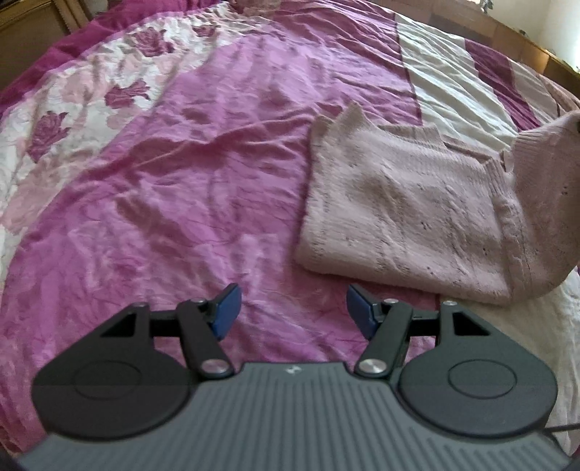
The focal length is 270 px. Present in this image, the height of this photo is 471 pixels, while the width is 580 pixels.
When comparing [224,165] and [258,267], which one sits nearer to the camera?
[258,267]

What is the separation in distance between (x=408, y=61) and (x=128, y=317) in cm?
74.1

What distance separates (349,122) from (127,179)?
273 millimetres

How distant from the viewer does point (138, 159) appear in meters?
0.28

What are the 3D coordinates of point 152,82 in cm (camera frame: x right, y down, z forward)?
(-25.9, -25.6, 39.5)

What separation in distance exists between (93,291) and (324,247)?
19.6 centimetres

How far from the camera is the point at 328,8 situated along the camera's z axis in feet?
2.18

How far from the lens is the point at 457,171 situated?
0.966ft

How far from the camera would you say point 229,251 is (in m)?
0.21

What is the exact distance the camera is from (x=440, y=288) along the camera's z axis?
0.20 meters

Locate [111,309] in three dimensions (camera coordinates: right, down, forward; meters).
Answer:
(-0.145, 0.069, 0.170)

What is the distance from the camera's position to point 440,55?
2.051 ft

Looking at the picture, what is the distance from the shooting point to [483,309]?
0.621 ft

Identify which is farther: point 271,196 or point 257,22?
point 257,22

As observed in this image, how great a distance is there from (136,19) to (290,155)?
618mm

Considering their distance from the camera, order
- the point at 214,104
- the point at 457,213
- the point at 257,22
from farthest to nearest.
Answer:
the point at 257,22
the point at 214,104
the point at 457,213

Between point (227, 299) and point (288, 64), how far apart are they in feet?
1.55

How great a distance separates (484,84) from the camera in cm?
54.9

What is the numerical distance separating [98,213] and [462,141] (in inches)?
19.73

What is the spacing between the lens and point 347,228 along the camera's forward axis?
0.22m

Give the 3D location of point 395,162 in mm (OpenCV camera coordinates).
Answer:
(116, -69, 289)

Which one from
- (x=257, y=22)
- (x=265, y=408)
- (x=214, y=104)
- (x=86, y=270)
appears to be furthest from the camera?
(x=257, y=22)

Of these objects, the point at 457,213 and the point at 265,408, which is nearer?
the point at 265,408
